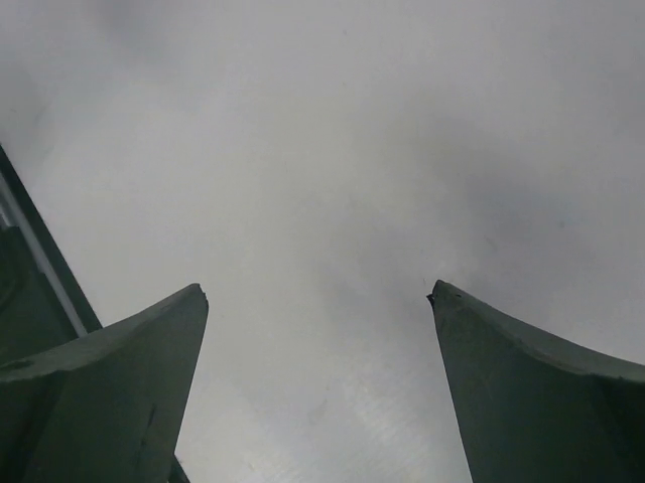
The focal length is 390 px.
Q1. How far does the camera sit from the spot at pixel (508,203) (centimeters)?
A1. It's about 21.9 centimeters away.

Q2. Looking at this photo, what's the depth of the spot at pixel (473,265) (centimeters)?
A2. Estimated at 22.3 centimeters.

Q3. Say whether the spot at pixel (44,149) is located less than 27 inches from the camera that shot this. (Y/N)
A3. Y.

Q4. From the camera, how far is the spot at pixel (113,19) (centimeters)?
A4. 36.1 centimeters, roughly.

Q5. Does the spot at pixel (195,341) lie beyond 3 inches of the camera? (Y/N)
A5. Y.

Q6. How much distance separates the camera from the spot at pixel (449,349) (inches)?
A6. 5.2 inches from the camera.

